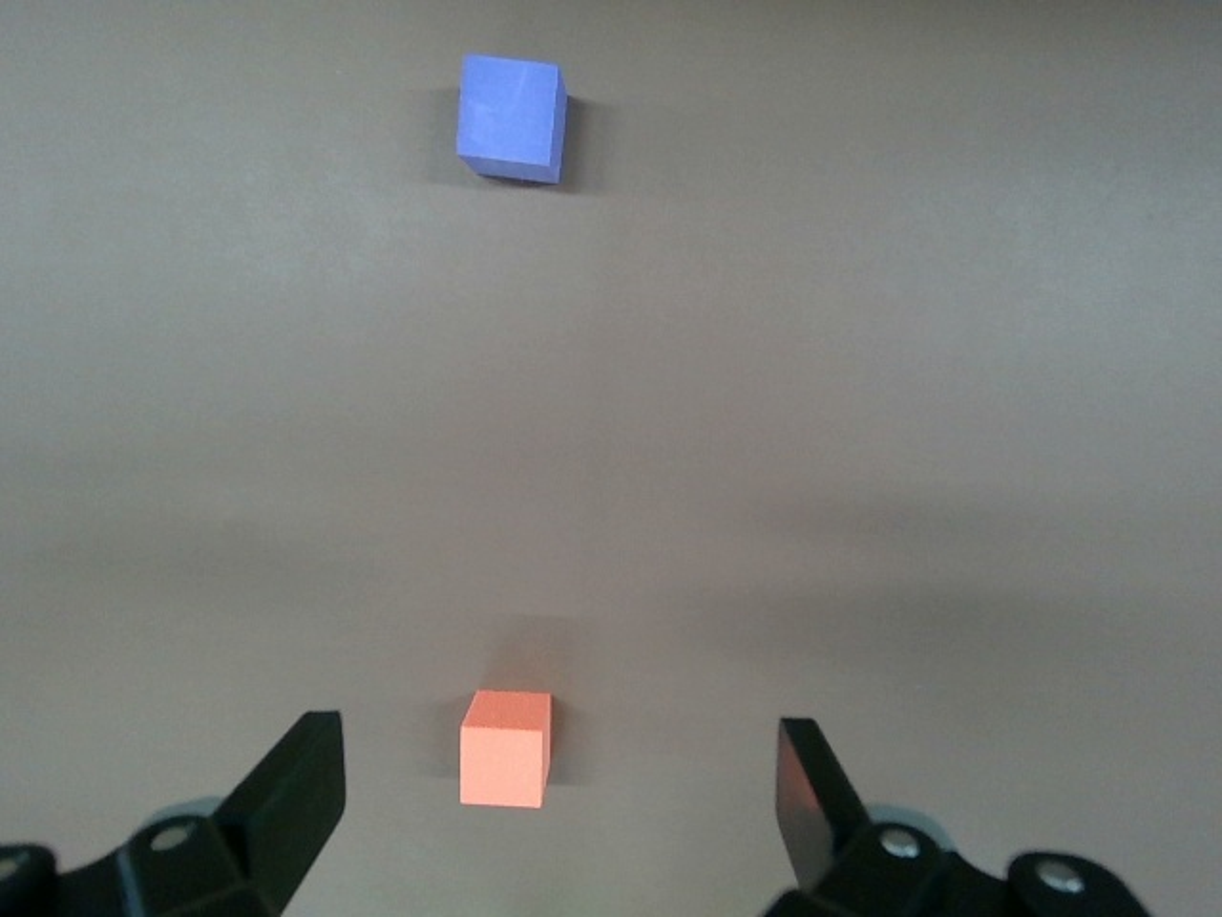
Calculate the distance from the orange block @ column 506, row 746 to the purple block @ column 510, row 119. approx. 42.1 centimetres
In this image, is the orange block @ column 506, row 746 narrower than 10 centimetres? yes
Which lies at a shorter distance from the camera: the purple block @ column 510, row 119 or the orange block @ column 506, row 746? the purple block
